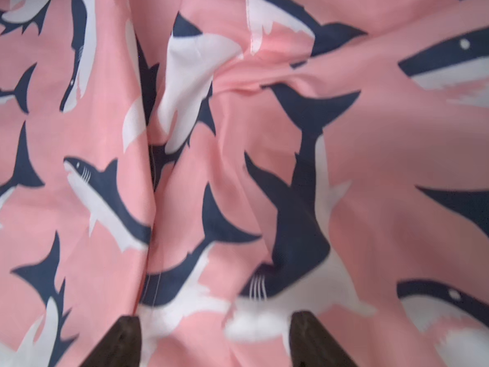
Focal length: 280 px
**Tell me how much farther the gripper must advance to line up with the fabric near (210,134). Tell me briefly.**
The fabric near (210,134) is 11.1cm ahead.

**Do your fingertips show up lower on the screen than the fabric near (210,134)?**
Yes.

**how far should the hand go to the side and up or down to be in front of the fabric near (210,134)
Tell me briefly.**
Go 0.1cm left and 3.1cm up.

